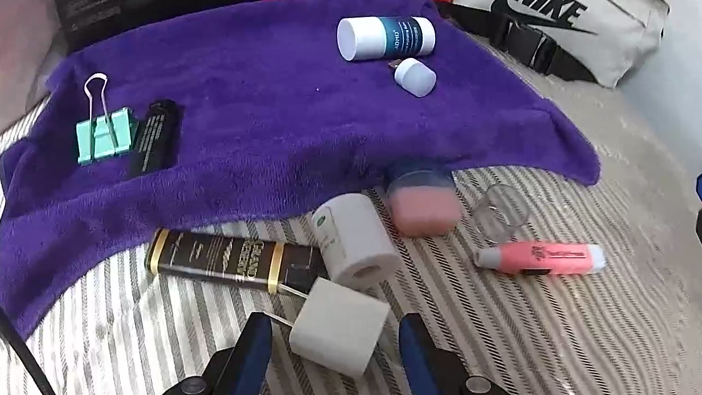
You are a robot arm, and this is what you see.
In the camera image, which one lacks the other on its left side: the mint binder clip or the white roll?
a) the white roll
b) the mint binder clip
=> b)
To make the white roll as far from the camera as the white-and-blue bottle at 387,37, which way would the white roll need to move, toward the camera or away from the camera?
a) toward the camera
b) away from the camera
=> b)
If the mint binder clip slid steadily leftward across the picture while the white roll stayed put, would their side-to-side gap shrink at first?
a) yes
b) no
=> b)
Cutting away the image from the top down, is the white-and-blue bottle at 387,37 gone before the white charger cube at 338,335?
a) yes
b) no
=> a)
